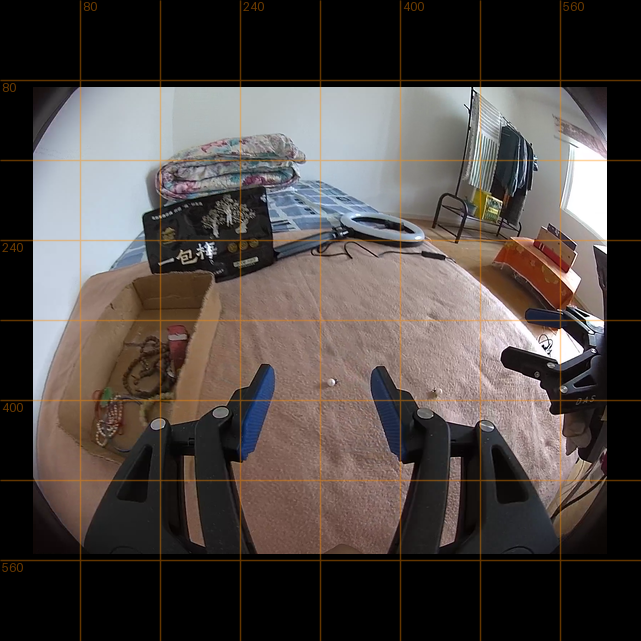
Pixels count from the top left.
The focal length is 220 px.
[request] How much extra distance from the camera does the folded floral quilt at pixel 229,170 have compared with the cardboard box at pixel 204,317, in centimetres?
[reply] around 58.5 centimetres
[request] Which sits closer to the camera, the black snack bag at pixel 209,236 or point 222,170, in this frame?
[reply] the black snack bag at pixel 209,236
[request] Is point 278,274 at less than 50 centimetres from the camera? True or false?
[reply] true
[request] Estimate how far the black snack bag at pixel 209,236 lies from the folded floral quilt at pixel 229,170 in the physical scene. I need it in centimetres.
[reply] around 75.0 centimetres
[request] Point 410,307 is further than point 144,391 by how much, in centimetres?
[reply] around 15.2 centimetres
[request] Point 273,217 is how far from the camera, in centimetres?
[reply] around 68.2 centimetres
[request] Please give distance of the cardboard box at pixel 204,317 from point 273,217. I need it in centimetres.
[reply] around 56.3 centimetres
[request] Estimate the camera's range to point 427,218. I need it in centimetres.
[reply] around 191.8 centimetres
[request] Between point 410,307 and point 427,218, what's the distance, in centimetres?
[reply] around 207.5 centimetres
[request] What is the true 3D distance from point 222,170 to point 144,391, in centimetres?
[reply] around 100.4 centimetres
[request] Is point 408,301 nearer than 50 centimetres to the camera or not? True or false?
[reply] true
